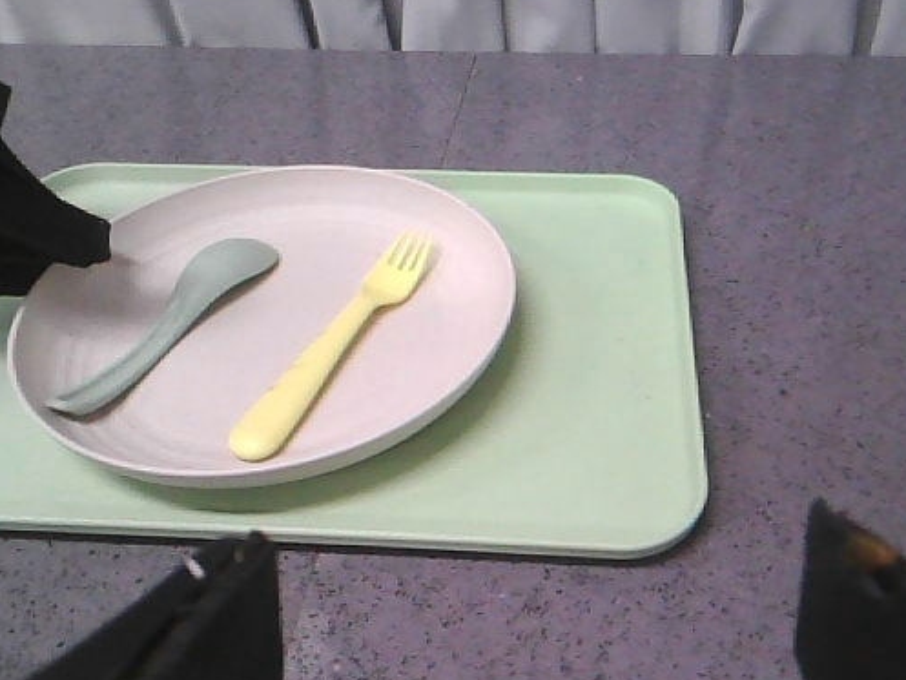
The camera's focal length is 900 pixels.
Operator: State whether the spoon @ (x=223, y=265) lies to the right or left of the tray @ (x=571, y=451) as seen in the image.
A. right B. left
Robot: B
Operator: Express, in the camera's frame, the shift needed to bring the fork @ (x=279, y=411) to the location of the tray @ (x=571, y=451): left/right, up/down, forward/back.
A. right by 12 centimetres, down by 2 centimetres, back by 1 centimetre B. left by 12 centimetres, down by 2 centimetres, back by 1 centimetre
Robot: A
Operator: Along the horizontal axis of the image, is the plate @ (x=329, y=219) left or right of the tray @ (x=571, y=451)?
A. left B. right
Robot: A
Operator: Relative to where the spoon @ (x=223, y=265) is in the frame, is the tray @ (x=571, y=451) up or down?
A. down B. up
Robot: A
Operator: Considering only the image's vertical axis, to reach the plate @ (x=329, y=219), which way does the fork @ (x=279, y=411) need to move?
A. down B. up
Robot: B
